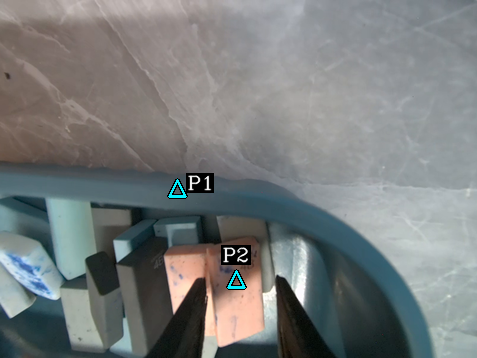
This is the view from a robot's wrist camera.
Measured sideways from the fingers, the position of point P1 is 15 millimetres left.
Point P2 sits 7 millimetres from the gripper's fingertips.
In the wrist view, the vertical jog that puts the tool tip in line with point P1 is 64 millimetres up.
